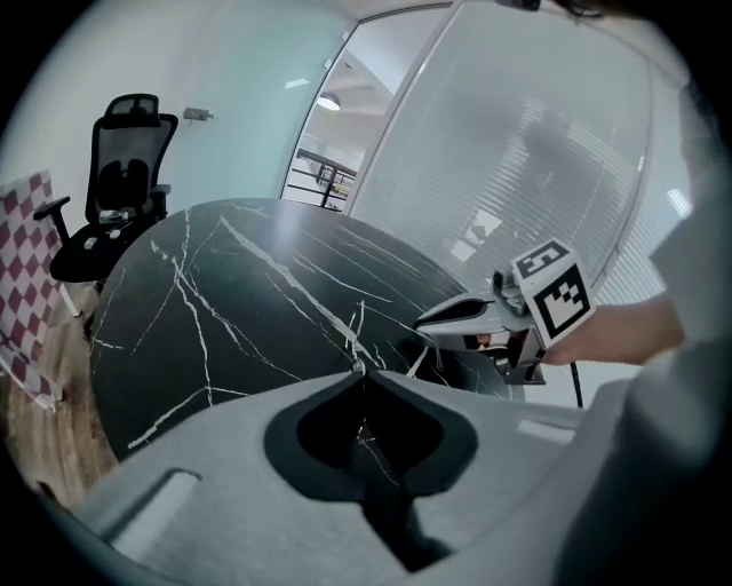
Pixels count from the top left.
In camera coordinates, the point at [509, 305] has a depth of 6 in.
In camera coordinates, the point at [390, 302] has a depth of 11 in.
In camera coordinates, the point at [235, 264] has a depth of 7 in.
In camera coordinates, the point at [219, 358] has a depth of 4 in.
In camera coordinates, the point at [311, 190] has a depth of 75 in.
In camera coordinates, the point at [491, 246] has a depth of 22 in.
